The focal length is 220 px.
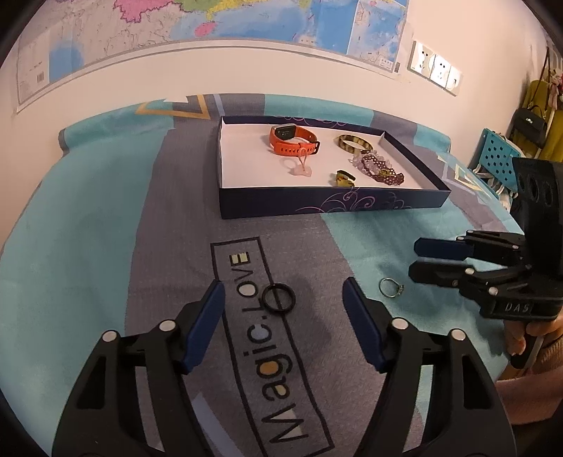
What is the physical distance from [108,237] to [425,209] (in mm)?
356

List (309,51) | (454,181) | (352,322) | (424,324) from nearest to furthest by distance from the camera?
(352,322)
(424,324)
(309,51)
(454,181)

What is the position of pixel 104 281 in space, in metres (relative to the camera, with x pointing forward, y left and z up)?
(0.117, 0.134, -0.041)

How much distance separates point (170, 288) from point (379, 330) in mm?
127

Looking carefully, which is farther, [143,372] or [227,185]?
[227,185]

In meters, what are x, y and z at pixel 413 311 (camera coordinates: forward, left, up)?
(0.139, -0.103, -0.068)

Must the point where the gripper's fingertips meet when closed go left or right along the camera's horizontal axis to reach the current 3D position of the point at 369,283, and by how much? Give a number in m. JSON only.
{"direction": "right", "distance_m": 0.067}

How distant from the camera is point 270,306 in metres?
0.13

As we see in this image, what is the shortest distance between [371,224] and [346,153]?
14.9 centimetres

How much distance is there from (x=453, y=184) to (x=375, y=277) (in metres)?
0.33

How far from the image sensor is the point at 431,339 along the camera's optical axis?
63 millimetres

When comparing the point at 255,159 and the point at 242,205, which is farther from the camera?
the point at 255,159

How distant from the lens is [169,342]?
6.2cm

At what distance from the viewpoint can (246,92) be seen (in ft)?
1.13

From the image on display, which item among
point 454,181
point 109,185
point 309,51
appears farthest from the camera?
point 454,181

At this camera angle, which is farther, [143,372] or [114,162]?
[114,162]

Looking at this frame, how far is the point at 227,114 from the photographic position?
0.34 metres

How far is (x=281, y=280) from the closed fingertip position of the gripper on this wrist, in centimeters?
1.7

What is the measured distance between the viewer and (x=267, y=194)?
169mm

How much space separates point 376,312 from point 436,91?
659 millimetres

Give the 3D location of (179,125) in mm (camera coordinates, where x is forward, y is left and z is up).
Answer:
(328, 187, 183)

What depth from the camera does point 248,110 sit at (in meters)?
0.35

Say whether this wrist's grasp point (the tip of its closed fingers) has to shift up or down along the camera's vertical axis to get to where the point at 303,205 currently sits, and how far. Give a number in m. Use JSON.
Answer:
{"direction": "up", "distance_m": 0.053}

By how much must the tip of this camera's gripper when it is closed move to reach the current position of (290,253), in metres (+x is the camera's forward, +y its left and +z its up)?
(0.035, -0.005, 0.014)

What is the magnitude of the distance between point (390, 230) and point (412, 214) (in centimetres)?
5.6

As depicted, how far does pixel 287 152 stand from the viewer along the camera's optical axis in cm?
26.1

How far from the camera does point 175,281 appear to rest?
13.2cm
